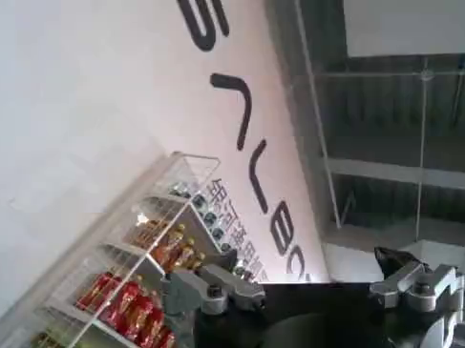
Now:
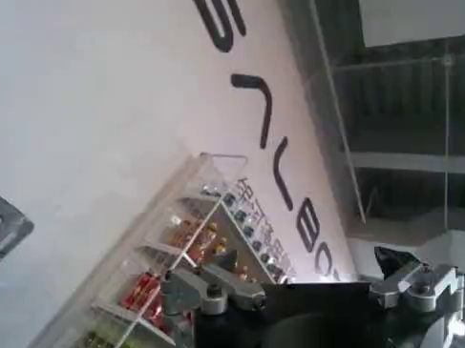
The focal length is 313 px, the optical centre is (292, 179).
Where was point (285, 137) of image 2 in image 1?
[264, 140]
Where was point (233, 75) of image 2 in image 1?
[213, 75]
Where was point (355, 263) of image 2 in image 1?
[328, 267]
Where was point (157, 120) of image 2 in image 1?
[128, 116]
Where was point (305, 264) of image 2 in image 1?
[276, 267]
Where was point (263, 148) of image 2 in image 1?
[239, 149]
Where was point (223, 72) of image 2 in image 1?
[203, 72]
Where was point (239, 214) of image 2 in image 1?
[209, 215]
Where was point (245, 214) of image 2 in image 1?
[216, 217]
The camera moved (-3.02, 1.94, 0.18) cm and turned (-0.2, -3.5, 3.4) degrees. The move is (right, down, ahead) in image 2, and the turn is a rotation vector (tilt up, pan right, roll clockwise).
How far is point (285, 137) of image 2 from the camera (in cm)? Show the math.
Same point in image 1: (264, 140)
Lens distortion: small
With the camera's turn undone = (264, 140) rotated by (0.2, 3.5, -3.4) degrees = (281, 140)
Shift in x = 281 - 285 = -4 px, too small to triangulate
Depth ≈ 190.8 cm
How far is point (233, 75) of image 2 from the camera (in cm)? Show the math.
Same point in image 1: (213, 75)
Lens distortion: small
With the camera's turn undone = (213, 75) rotated by (0.2, 3.5, -3.4) degrees = (227, 79)
Shift in x = 227 - 233 = -6 px, too small to triangulate
Depth ≈ 141.5 cm
